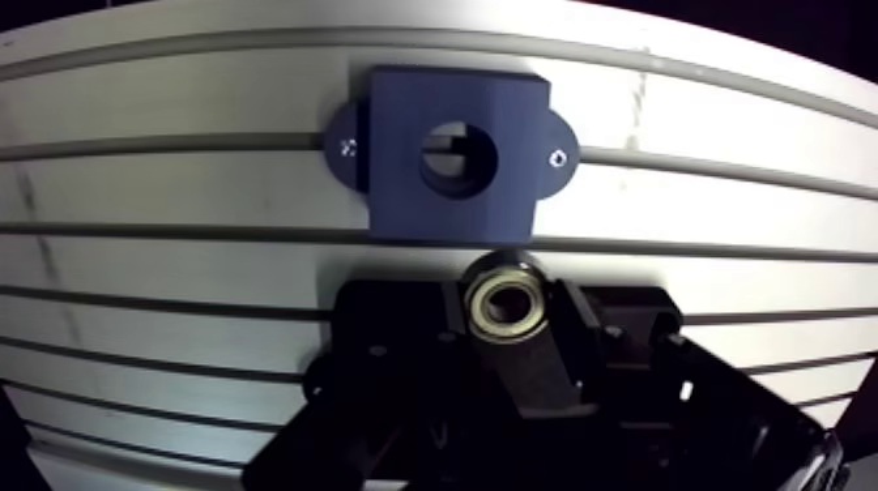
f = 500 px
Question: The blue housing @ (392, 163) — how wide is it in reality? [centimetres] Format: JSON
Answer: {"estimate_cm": 7.8}

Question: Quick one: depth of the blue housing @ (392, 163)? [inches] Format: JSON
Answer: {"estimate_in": 8.3}

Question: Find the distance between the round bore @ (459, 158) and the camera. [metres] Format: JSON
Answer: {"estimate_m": 0.237}

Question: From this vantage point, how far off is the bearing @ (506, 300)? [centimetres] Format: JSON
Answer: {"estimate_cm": 17.9}

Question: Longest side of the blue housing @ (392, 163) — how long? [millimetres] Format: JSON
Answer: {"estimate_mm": 120}

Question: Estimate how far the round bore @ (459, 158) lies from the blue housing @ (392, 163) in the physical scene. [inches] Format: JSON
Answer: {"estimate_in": 1.6}

